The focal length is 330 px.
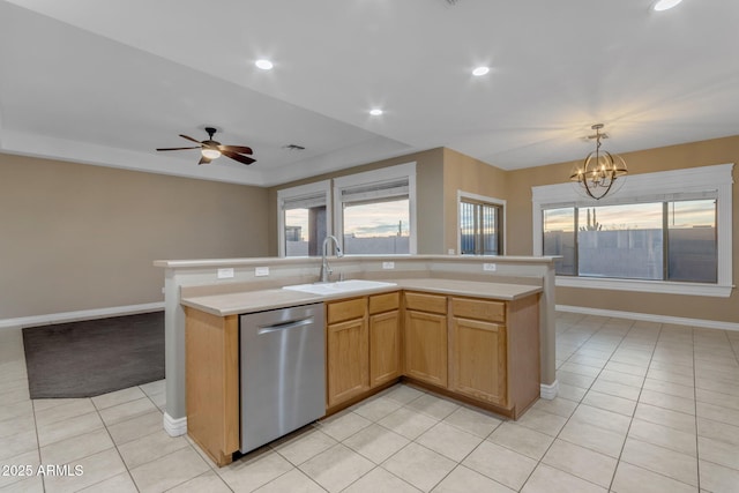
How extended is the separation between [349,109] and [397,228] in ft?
7.83

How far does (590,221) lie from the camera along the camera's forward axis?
5.86 m

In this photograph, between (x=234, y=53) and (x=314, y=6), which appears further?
(x=234, y=53)

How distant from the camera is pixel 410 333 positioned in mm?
2877

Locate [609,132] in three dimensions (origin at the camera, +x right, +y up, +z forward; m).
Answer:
(3.17, 1.51, 4.38)

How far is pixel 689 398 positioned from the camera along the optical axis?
8.75 ft

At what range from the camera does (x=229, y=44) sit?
237 centimetres

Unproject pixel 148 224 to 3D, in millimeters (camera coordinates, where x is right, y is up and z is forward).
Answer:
(-4161, 413, 6223)

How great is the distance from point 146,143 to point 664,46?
21.2ft

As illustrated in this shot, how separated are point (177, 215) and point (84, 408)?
4694 millimetres

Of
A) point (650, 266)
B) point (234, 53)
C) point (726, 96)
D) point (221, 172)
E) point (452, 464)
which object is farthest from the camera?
point (221, 172)

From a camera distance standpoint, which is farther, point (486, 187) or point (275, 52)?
point (486, 187)

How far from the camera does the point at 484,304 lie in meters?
2.42

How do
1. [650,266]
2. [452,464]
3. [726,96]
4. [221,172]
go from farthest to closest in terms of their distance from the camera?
[221,172], [650,266], [726,96], [452,464]

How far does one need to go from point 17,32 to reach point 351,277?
10.7 feet

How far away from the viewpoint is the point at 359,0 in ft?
6.49

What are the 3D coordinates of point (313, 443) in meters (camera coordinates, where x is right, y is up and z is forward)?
(-0.36, -1.27, 2.13)

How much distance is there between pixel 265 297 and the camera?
7.49 ft

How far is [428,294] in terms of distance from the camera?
2.76 m

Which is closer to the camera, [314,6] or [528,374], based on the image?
[314,6]

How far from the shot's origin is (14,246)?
198 inches

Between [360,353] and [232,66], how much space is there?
2.50 m

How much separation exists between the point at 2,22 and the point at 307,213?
507 centimetres
